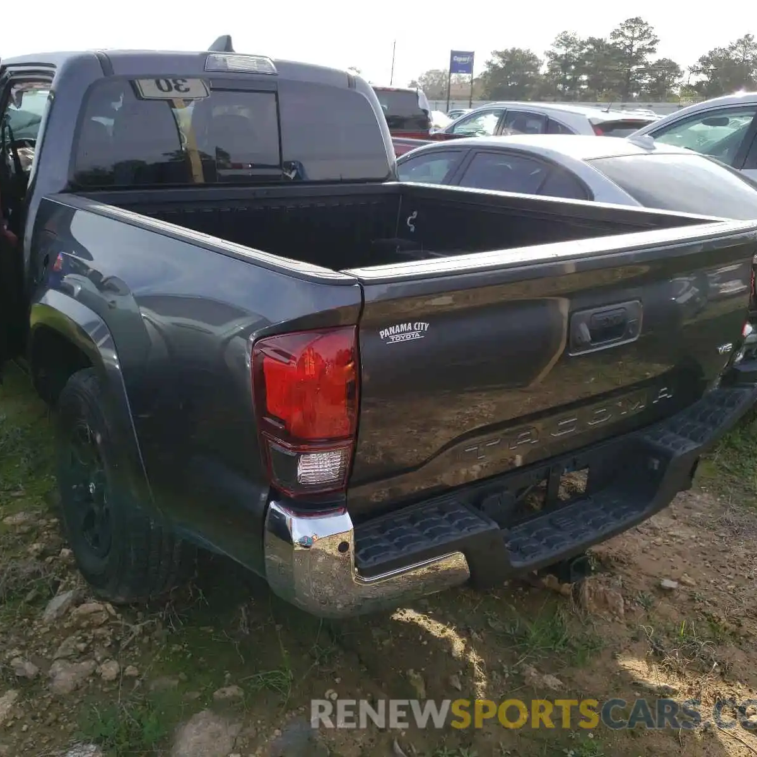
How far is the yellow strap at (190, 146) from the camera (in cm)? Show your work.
Edge pixels: (183, 99), (194, 183)
True span ≈ 38.8 cm
Apparent span = √((194 - 183)² + (183 - 99)²) = 85 px
Focal length ≈ 760 px
Distance from the camera = focal length · true span / apparent span = 760 · 38.8 / 85 = 346.9 cm
